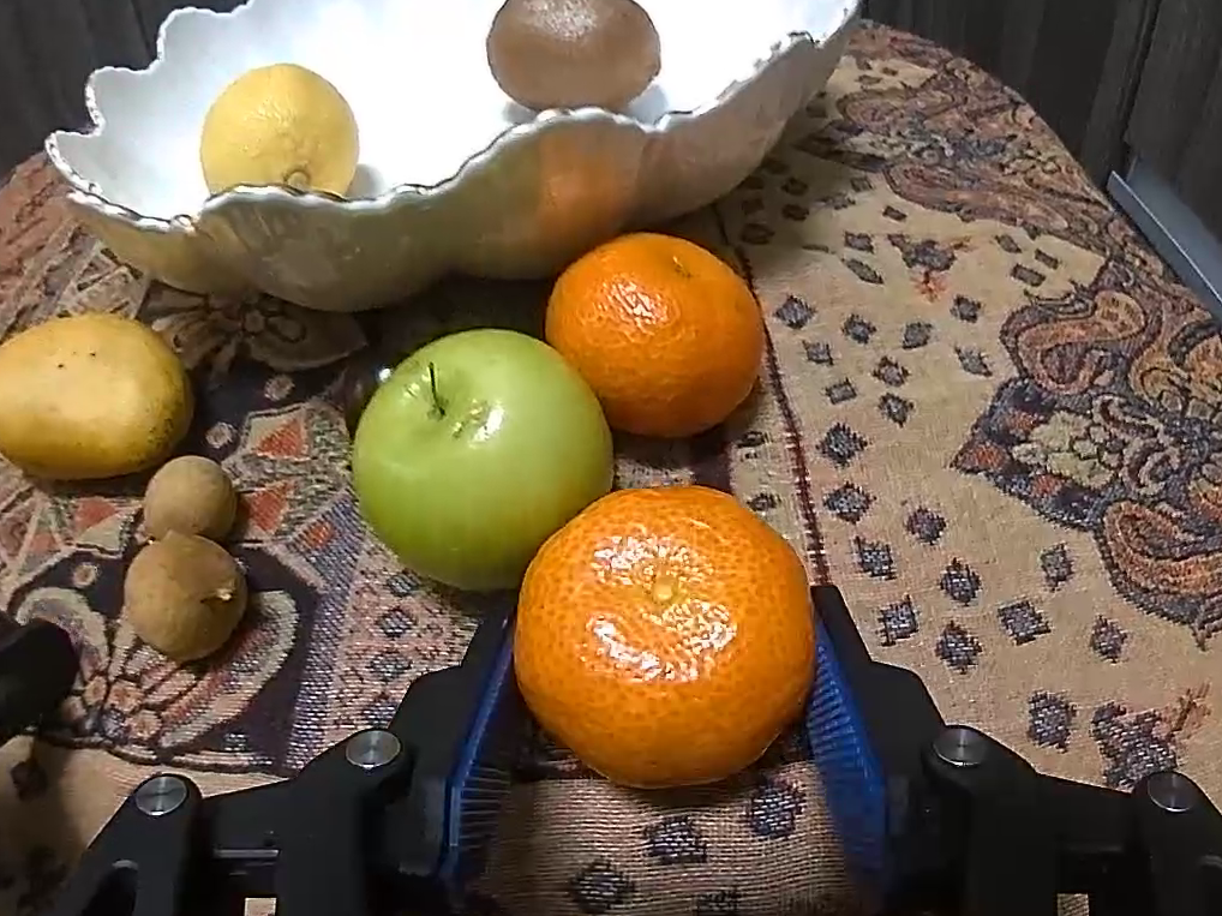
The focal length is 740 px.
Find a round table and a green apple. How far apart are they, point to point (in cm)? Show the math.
Round table: at (1192, 426), depth ≈ 16.0 cm
Green apple: at (478, 468), depth ≈ 11.8 cm
Difference across the image ≈ 17.0 cm
Depth difference = 16.0 - 11.8 = 4.2 cm
Total distance = sqrt(difference across the image^2 + depth difference^2) = sqrt(17.0^2 + 4.2^2) = 17.5 cm
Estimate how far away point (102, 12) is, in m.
0.563
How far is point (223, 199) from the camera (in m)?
0.123
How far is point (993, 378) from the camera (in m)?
0.174
